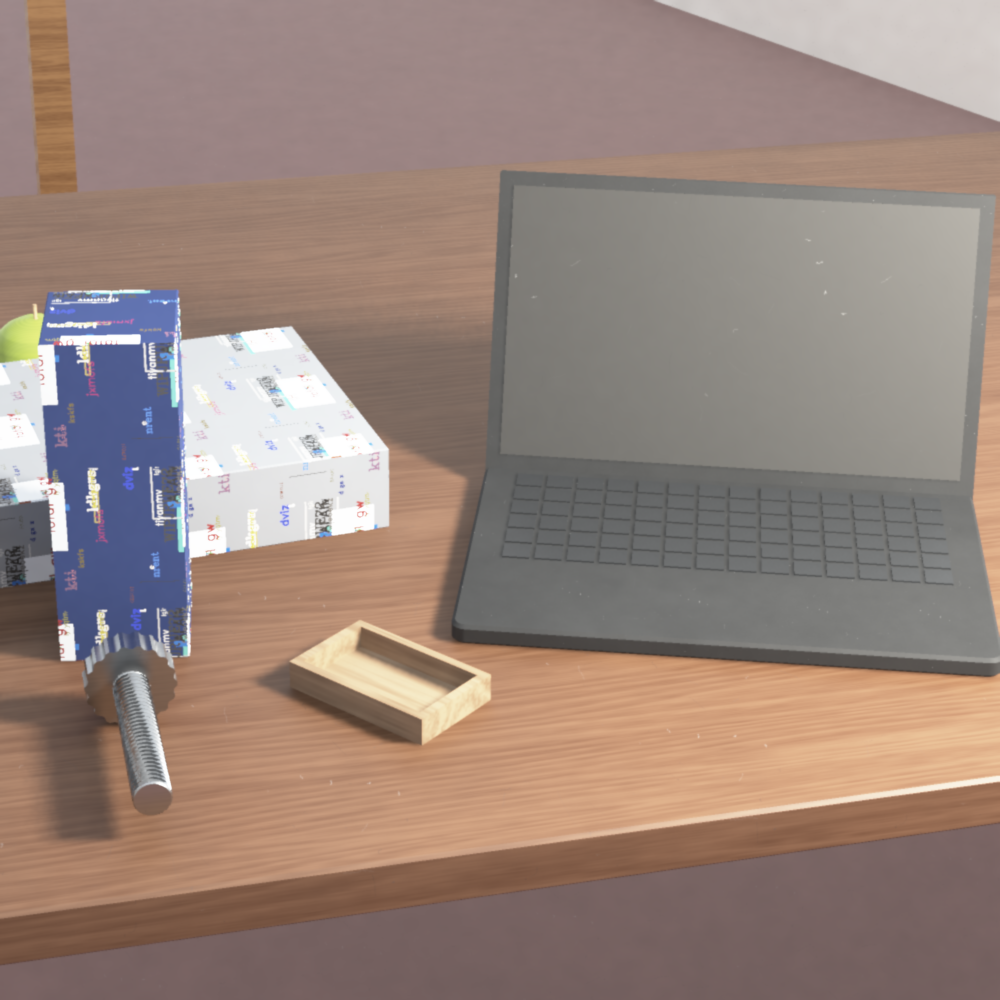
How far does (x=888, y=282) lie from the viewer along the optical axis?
4.765 ft

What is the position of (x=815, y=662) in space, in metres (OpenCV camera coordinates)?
(0.174, 0.090, 1.295)

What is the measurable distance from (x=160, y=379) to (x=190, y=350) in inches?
12.82

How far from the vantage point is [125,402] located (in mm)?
1219

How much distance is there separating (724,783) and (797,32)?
3.837 meters

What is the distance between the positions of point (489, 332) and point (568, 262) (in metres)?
0.254

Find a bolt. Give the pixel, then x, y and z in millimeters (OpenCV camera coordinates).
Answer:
[135,702], at (-185, 103, 1187)

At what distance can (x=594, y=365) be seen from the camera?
4.831 ft

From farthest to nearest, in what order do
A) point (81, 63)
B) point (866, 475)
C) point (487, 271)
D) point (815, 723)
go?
point (81, 63) → point (487, 271) → point (866, 475) → point (815, 723)

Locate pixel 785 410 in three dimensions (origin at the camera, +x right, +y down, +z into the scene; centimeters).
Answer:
(17.9, -5.6, 146.6)

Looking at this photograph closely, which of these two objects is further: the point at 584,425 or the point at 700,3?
the point at 700,3

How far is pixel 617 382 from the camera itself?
1473 millimetres

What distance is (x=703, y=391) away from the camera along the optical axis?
146.9 centimetres

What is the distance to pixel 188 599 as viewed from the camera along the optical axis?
1.298 metres

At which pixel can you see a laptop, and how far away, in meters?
[735,425], 1.470 meters

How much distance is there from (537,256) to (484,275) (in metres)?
0.351

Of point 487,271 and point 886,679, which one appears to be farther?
point 487,271

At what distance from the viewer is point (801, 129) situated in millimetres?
4373

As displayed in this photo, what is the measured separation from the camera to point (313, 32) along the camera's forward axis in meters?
4.892
